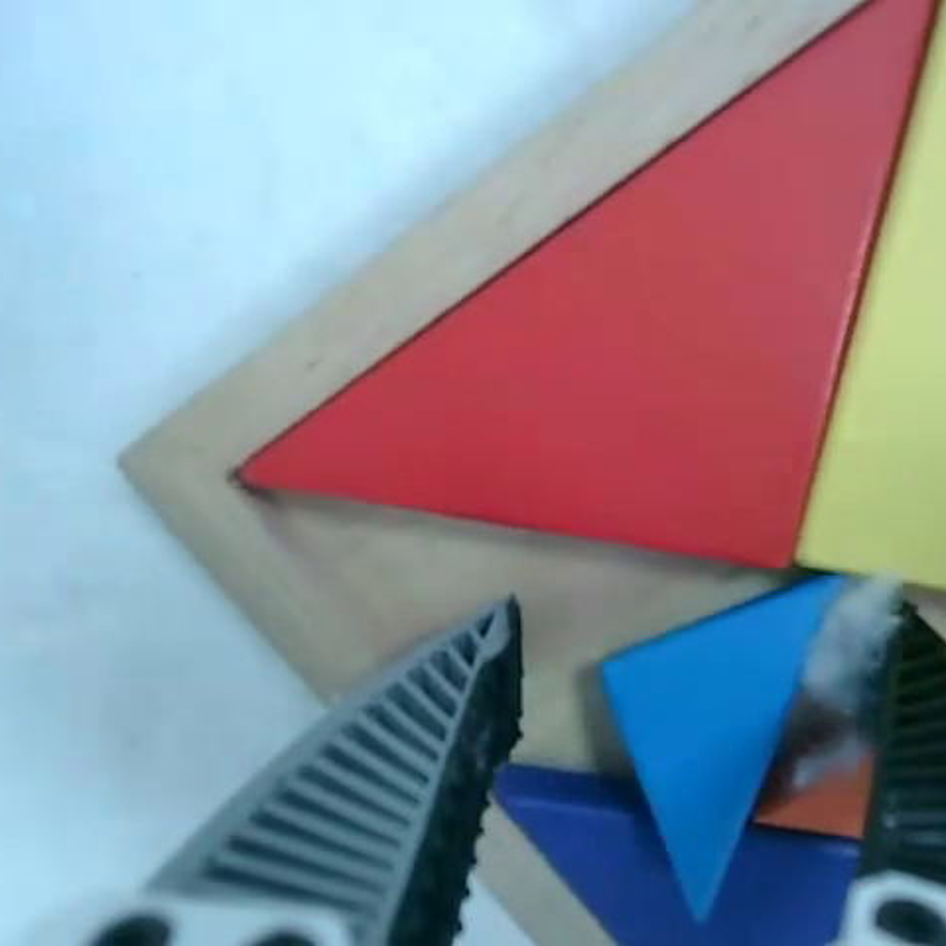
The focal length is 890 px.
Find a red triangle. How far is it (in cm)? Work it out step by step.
Location: (631, 389)
Edges: (576, 222), (800, 524)
Apparent size = √((800 - 576)² + (524 - 222)²) = 376 px
Actual size ≈ 4.6 cm
Distance from the camera = focal length × actual size / apparent size = 890 × 4.6 / 376 = 10.9 cm
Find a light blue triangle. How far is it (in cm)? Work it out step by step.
Location: (700, 694)
Edges: (606, 681), (775, 750)
Apparent size = √((775 - 606)² + (750 - 681)²) = 183 px
Actual size ≈ 2.4 cm
Distance from the camera = focal length × actual size / apparent size = 890 × 2.4 / 183 = 11.7 cm
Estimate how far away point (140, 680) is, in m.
0.127
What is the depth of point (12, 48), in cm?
10.5
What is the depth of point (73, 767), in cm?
13.1
